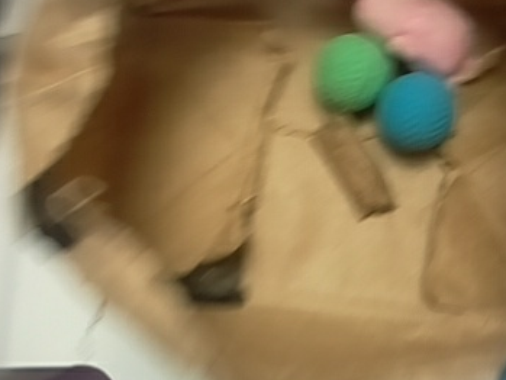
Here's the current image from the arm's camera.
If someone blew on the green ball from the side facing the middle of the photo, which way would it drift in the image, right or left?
right
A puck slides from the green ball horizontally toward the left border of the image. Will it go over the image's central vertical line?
yes
